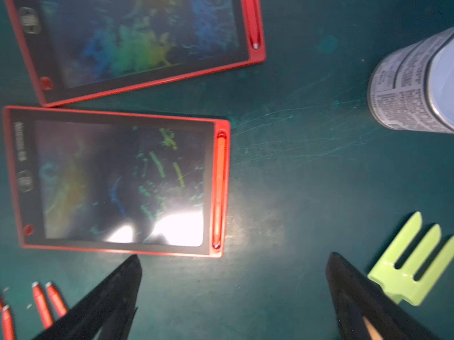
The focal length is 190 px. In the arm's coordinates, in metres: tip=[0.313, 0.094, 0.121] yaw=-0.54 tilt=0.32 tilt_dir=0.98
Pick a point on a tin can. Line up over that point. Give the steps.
Tin can: at (440, 77)
Going straight down, the gripper lands at: (228, 193)
Gap right in the image ~ 0.148 m
Gap up in the image ~ 0.100 m
Image right, in the arm's axes = (cos(yaw), sin(yaw)) = (cos(-0.54), sin(-0.54)) = (0.858, -0.514)
Image up, in the arm's axes = (-sin(yaw), cos(yaw)) = (0.514, 0.858)
Move = gap right * image right + gap up * image up = 0.148 * (0.858, -0.514) + 0.100 * (0.514, 0.858) = (0.178, 0.010) m
Goal = tip + move = (0.313, 0.094) + (0.178, 0.010) = (0.491, 0.104) m
Length of the move = sqrt(0.178**2 + 0.010**2) = 0.178 m
Lined up already (within 0.02 m)? 0.178 >= 0.02, so no
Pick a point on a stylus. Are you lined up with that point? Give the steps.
Stylus: at (220, 188)
Going straight down, the gripper lands at: (228, 193)
Gap right in the image ~ -0.009 m
Gap up in the image ~ 0.006 m
Image right, in the arm's axes = (cos(yaw), sin(yaw)) = (cos(-0.54), sin(-0.54)) = (0.858, -0.514)
Image up, in the arm's axes = (-sin(yaw), cos(yaw)) = (0.514, 0.858)
Move = gap right * image right + gap up * image up = -0.009 * (0.858, -0.514) + 0.006 * (0.514, 0.858) = (-0.005, 0.010) m
Goal = tip + move = (0.313, 0.094) + (-0.005, 0.010) = (0.308, 0.104) m
Length of the move = sqrt((-0.005)**2 + 0.010**2) = 0.011 m
Lined up (within 0.02 m)? 0.011 < 0.02, so yes
